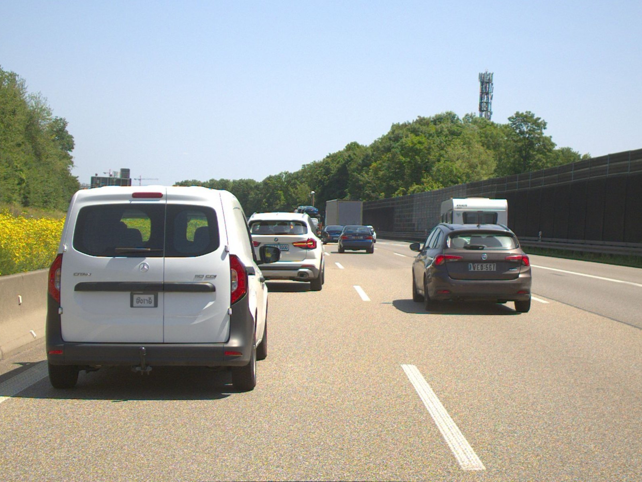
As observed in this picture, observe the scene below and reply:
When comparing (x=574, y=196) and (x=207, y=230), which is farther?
(x=574, y=196)

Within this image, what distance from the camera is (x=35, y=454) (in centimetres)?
897

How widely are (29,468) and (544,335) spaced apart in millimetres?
11486

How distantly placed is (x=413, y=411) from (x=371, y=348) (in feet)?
18.3

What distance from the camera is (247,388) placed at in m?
11.1

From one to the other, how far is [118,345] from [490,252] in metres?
11.9

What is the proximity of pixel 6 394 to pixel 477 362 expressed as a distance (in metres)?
5.48

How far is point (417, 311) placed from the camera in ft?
78.2

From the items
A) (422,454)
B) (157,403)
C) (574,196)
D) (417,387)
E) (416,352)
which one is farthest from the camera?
(574,196)

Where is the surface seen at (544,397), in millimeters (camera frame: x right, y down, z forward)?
(1981, 1381, 12230)

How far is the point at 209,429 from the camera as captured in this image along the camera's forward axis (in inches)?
402

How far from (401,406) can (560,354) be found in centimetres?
510

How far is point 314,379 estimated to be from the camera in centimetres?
1335

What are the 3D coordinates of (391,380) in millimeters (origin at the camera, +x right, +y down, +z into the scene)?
(686, 1348, 13366)

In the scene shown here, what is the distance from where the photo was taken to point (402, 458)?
29.3 ft

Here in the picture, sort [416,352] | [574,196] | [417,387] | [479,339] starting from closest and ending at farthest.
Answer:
1. [417,387]
2. [416,352]
3. [479,339]
4. [574,196]

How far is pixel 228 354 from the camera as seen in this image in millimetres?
10770

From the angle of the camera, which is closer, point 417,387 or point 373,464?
point 373,464

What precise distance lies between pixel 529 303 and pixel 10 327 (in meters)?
9.77

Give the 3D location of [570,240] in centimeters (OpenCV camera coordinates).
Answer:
(1285, -3, 7095)

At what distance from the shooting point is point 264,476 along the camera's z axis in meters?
8.29

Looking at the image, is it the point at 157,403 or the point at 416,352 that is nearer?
the point at 157,403

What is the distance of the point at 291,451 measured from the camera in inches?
360
